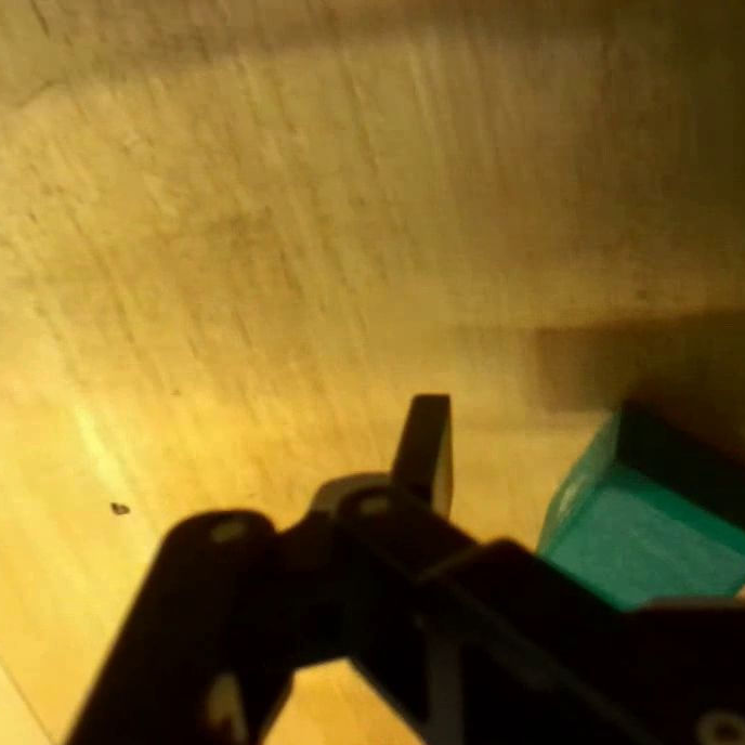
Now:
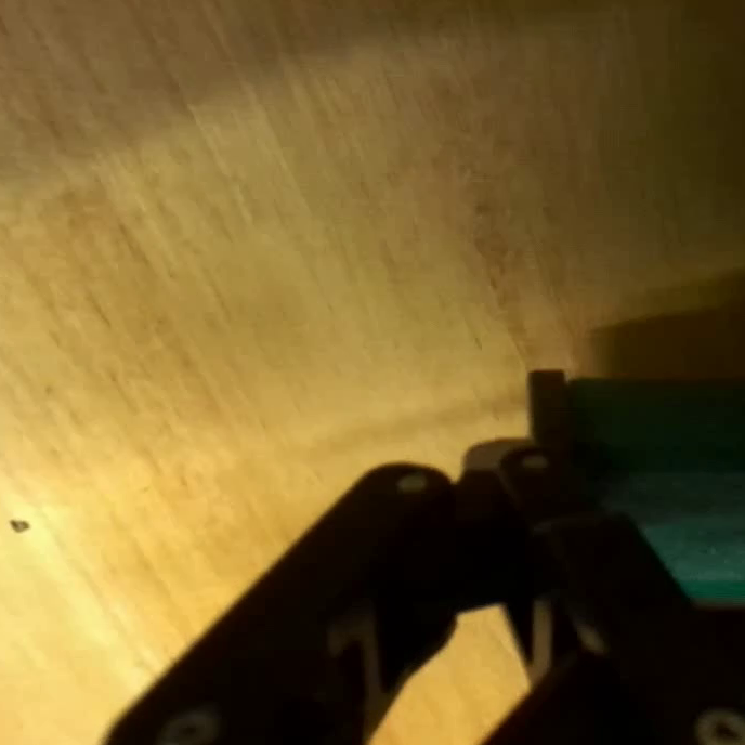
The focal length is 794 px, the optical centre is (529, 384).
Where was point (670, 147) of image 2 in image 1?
out of view
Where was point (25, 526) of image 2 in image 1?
[125, 510]
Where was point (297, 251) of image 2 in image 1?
[450, 306]
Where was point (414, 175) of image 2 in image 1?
[581, 256]
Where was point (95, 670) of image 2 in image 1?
hidden
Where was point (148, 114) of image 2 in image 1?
[333, 158]
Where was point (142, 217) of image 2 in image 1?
[305, 251]
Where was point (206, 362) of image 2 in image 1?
[337, 391]
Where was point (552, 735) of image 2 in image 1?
on the gripper
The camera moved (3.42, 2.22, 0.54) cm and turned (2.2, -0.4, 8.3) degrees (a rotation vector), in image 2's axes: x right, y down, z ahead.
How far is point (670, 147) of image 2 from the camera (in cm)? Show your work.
Same point in image 1: out of view, so can't triangulate
Estimated depth ≈ 16.6 cm
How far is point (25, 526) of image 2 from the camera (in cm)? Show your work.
Same point in image 1: (125, 510)
Lens distortion: small
With the camera's turn undone = (125, 510) rotated by (-2.2, 0.4, -8.3) degrees = (153, 598)
Disparity in x = 153 - 25 = 128 px
Pixels from centre = 153 - 529 = -376 px
Depth = (focal length * move right - pixels from centre * move ahead) / disparity = (794 * 3.42 - (-376) * 0.54) / 128 = (2715.48 - (-203.04)) / 128 = 2918.52 / 128 = 22.8 cm
